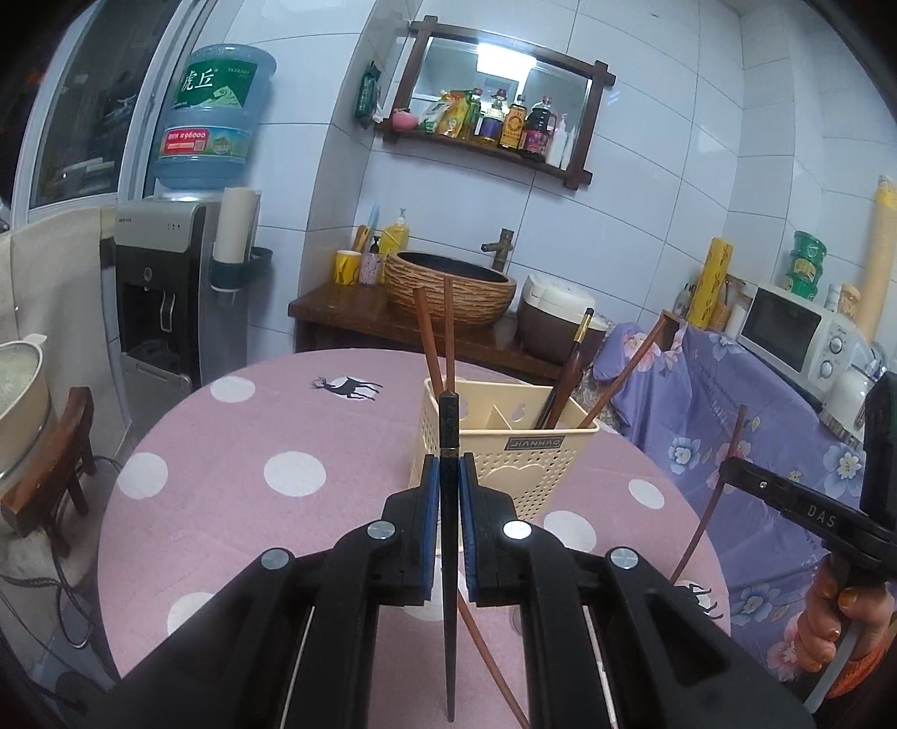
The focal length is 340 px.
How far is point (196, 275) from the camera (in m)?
0.587
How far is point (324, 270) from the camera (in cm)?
100.7
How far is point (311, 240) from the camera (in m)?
0.851
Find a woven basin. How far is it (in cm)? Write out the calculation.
Position in the image: (484, 292)
Opposite edges: (385, 274), (509, 305)
Apparent size = √((509 − 385)² + (305 − 274)²) = 128 px
True size ≈ 34.5 cm
Depth = focal length × true size ÷ apparent size = 340 × 34.5 ÷ 128 = 91.6 cm
